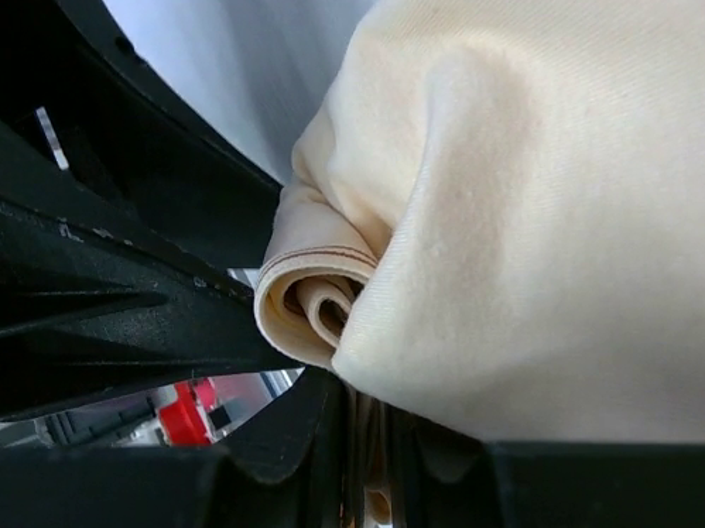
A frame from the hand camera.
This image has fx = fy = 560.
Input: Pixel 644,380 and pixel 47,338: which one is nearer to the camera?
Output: Pixel 644,380.
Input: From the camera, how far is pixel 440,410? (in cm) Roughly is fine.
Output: Approx. 9 cm.
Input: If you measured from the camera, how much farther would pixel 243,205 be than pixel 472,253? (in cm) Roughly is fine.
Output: Approx. 8 cm.
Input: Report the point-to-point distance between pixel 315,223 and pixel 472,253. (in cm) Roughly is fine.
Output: Approx. 4 cm.
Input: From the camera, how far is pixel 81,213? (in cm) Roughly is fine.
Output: Approx. 11 cm.
